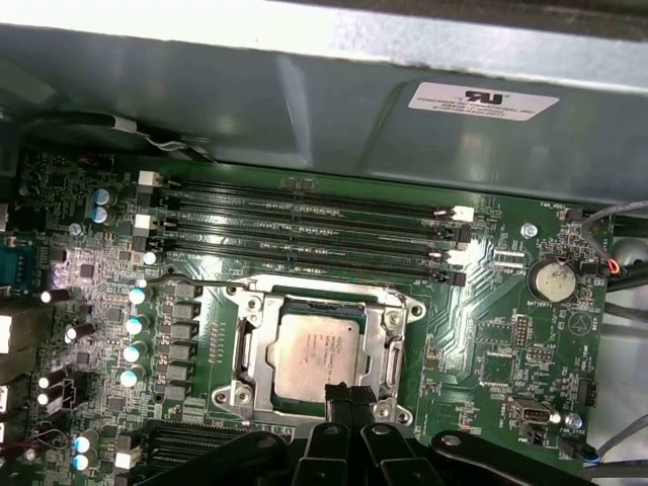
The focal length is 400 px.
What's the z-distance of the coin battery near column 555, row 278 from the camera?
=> Around 0.197 meters
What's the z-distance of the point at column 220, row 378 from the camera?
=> Around 0.204 meters
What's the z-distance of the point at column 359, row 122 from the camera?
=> Around 0.115 meters
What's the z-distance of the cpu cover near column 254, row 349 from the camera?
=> Around 0.196 meters
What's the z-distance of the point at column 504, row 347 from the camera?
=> Around 0.204 meters
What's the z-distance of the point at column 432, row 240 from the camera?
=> Around 0.199 meters
